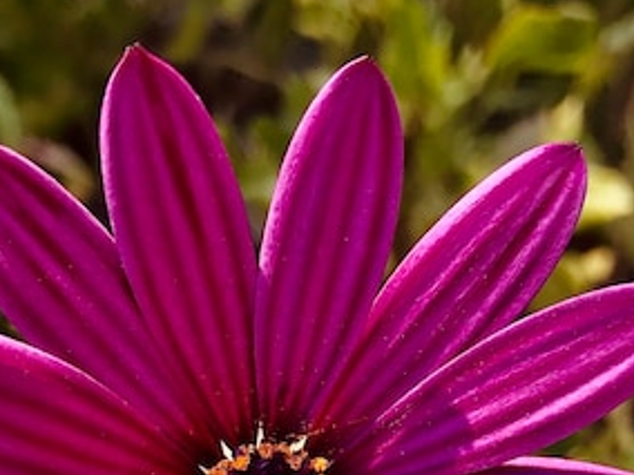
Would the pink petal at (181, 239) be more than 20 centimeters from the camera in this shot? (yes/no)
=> no
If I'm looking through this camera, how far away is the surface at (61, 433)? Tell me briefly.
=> 13.3 centimeters, roughly.
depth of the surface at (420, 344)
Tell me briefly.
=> Roughly 13.7 centimeters from the viewpoint.
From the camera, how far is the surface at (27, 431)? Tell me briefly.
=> It's about 13.1 centimeters away.
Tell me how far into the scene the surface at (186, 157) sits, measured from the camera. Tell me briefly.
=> Depth: 12.9 centimeters.
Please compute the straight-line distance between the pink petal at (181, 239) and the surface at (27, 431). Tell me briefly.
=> I get 1.6 centimeters.
